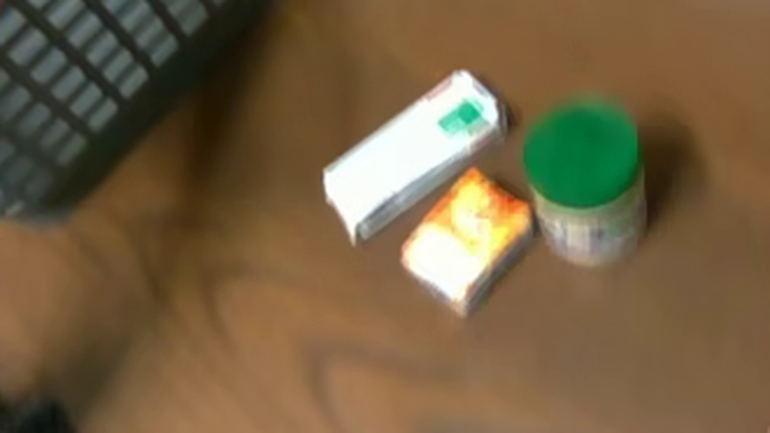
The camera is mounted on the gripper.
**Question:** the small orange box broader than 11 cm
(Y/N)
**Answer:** N.

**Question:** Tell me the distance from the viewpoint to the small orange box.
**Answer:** Approximately 47.4 cm.

